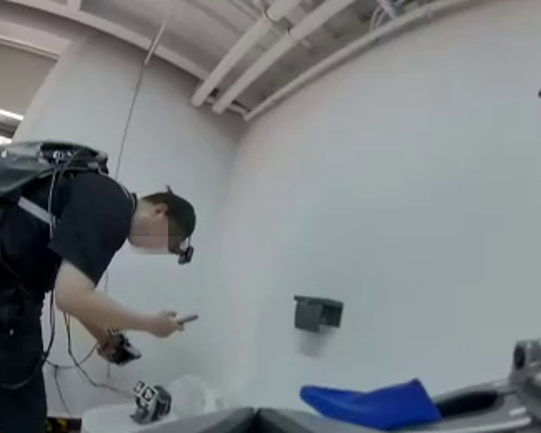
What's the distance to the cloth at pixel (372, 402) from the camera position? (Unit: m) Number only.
0.14

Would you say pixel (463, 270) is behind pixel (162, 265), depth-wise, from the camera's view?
No

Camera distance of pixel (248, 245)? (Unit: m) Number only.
1.56

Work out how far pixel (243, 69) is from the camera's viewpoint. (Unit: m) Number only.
2.09

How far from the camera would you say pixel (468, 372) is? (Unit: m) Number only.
0.53

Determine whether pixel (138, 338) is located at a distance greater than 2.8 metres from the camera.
No

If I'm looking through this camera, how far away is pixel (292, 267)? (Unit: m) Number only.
1.22

